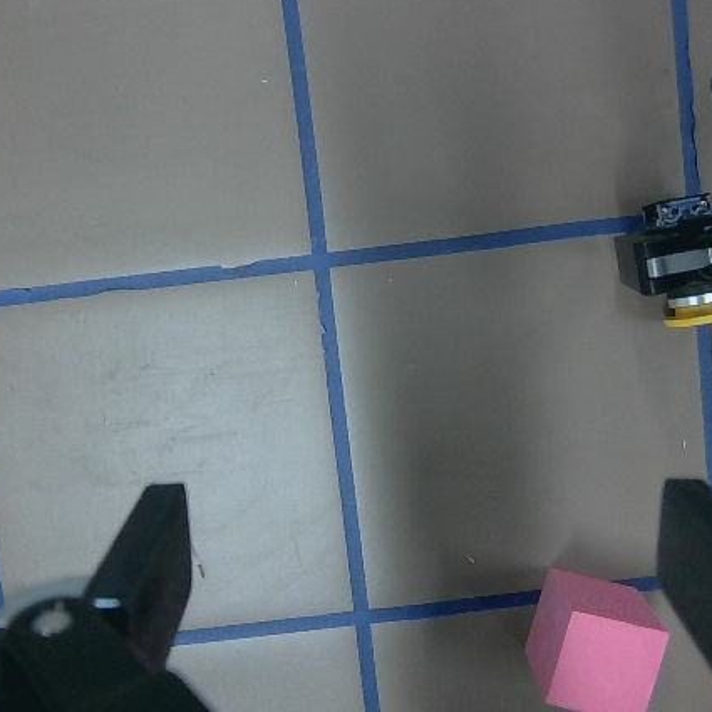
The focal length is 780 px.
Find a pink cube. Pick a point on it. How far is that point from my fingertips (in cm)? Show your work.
Where the fingertips would meet: pixel (423, 497), depth ≈ 15.9 cm
Pink cube: pixel (597, 637), depth ≈ 45.3 cm
Ahead = object depth - fingertip depth = 45.3 - 15.9 = 29.4 cm
Right of the fingertips ≈ 12.2 cm
Down from the fingertips ≈ 15.3 cm
Total distance = √(ahead² + right² + down²) = √(29.4² + 12.2² + 15.3²) = 35.3 cm
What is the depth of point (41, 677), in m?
0.088
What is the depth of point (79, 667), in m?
0.089
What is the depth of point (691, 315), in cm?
47.4
